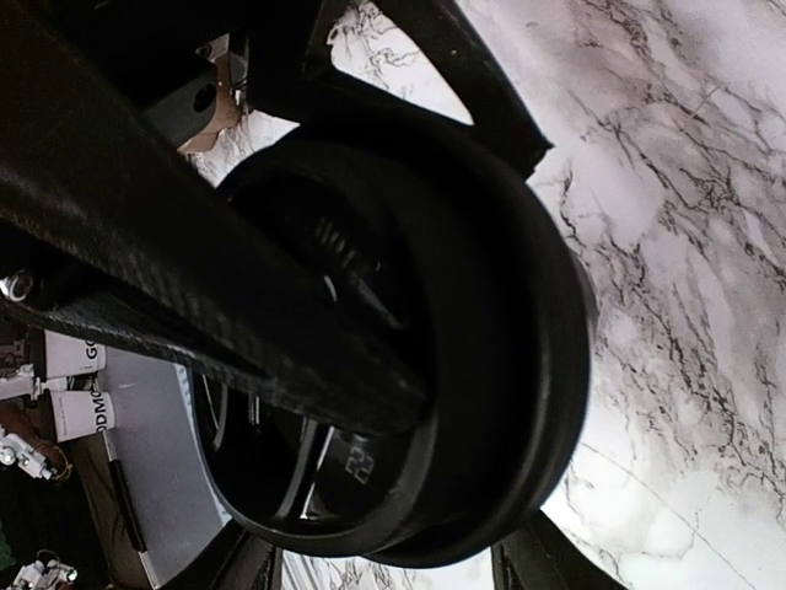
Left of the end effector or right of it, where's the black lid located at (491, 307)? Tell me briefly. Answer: To center on the black lid located at (491, 307), the arm must translate right.
